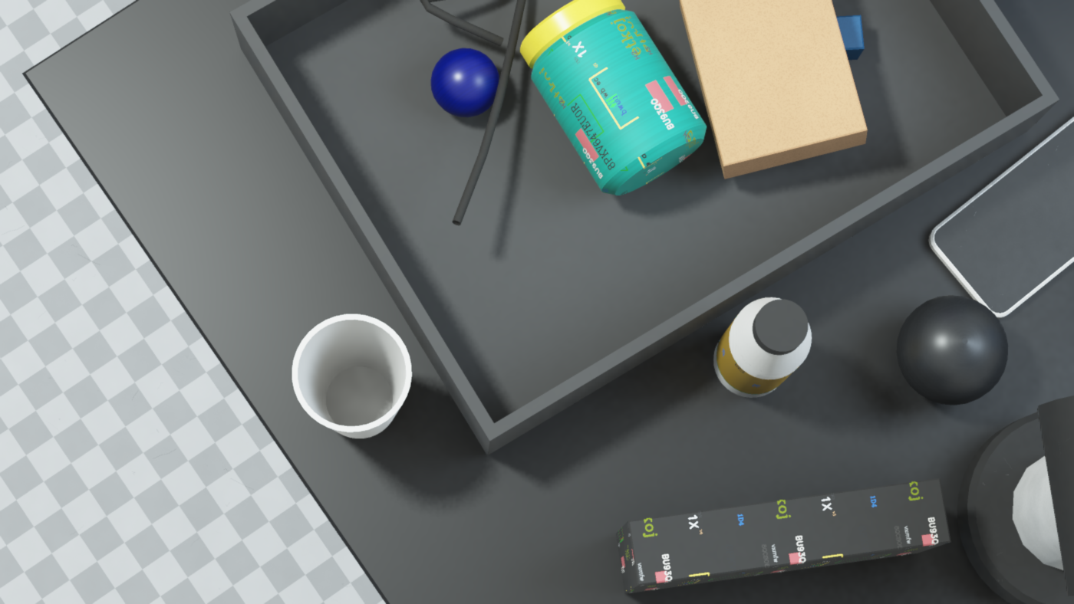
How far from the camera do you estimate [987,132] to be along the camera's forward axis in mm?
1328

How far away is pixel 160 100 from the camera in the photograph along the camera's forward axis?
1388mm

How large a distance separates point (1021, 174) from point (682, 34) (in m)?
0.23

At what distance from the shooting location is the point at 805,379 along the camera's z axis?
137.2 centimetres

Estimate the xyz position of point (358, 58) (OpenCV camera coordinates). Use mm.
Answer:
(-112, -153, 1395)

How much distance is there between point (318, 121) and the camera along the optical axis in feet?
4.55

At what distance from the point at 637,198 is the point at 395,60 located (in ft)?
0.58

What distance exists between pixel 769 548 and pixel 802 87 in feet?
0.94

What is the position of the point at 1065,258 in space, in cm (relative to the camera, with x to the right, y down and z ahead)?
(33.0, -2.7, 138.4)

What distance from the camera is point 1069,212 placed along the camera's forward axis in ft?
4.56

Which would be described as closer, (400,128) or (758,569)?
(758,569)

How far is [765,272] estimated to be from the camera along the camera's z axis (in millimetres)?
1307

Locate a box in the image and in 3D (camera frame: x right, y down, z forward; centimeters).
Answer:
(782, 536), at (13.9, 13.3, 126.0)

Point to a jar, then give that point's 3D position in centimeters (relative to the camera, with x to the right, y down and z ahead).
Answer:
(612, 93), at (4.5, -12.4, 132.0)

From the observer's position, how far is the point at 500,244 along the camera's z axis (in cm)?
137.7

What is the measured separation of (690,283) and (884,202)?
13.5 cm

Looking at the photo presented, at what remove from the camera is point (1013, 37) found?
1339 millimetres

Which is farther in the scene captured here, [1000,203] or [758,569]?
[1000,203]
